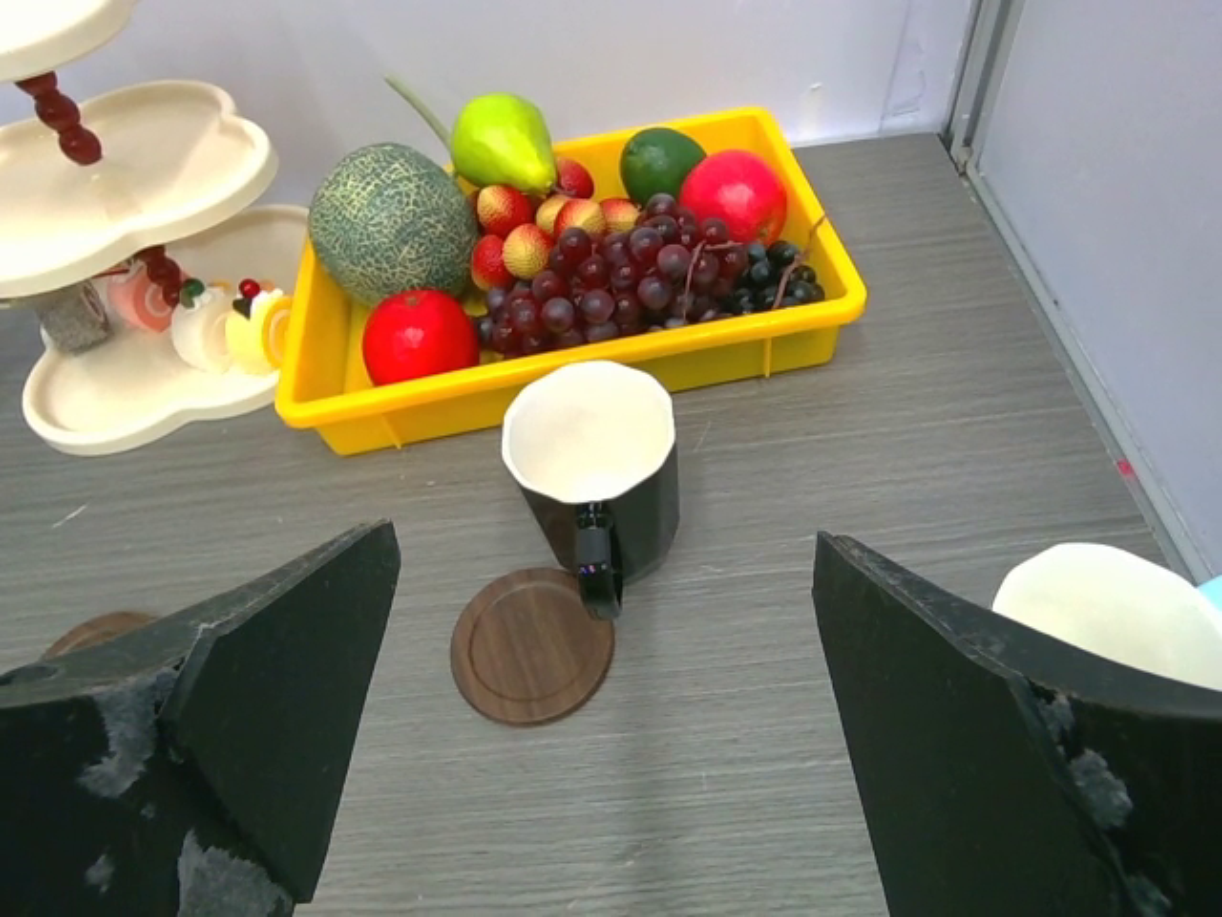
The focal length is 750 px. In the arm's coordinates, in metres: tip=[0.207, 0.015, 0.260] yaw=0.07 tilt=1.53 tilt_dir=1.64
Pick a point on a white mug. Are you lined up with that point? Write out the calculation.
White mug: at (1110, 610)
Where the gripper would land, going straight down: (687, 824)
Error right in the image: about 0.175 m
Error up in the image: about 0.053 m
Image right, in the arm's axes = (cos(yaw), sin(yaw)) = (cos(0.07), sin(0.07)) = (0.998, 0.070)
Image up, in the arm's axes = (-sin(yaw), cos(yaw)) = (-0.070, 0.998)
Move = error right * image right + error up * image up = 0.175 * (0.998, 0.070) + 0.053 * (-0.070, 0.998) = (0.171, 0.065) m
New position = tip + move = (0.207, 0.015) + (0.171, 0.065) = (0.378, 0.080) m
Distance to move = sqrt(0.171^2 + 0.065^2) = 0.183 m
Lined up (within 0.02 m)? 0.183 >= 0.02, so no
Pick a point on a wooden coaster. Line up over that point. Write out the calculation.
Wooden coaster: at (533, 642)
Where the gripper would land, going straight down: (687, 824)
Error right in the image: about -0.077 m
Error up in the image: about 0.091 m
Image right, in the arm's axes = (cos(yaw), sin(yaw)) = (cos(0.07), sin(0.07)) = (0.998, 0.070)
Image up, in the arm's axes = (-sin(yaw), cos(yaw)) = (-0.070, 0.998)
Move = error right * image right + error up * image up = -0.077 * (0.998, 0.070) + 0.091 * (-0.070, 0.998) = (-0.083, 0.085) m
New position = tip + move = (0.207, 0.015) + (-0.083, 0.085) = (0.124, 0.100) m
Distance to move = sqrt((-0.083)^2 + 0.085^2) = 0.119 m
Lined up before moving (within 0.02 m)? 0.119 >= 0.02, so no
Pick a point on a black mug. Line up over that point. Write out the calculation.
Black mug: at (594, 459)
Where the gripper would land, going straight down: (687, 824)
Error right in the image: about -0.028 m
Error up in the image: about 0.140 m
Image right, in the arm's axes = (cos(yaw), sin(yaw)) = (cos(0.07), sin(0.07)) = (0.998, 0.070)
Image up, in the arm's axes = (-sin(yaw), cos(yaw)) = (-0.070, 0.998)
Move = error right * image right + error up * image up = -0.028 * (0.998, 0.070) + 0.140 * (-0.070, 0.998) = (-0.038, 0.138) m
New position = tip + move = (0.207, 0.015) + (-0.038, 0.138) = (0.169, 0.153) m
Distance to move = sqrt((-0.038)^2 + 0.138^2) = 0.143 m
Lined up before moving (within 0.02 m)? 0.143 >= 0.02, so no
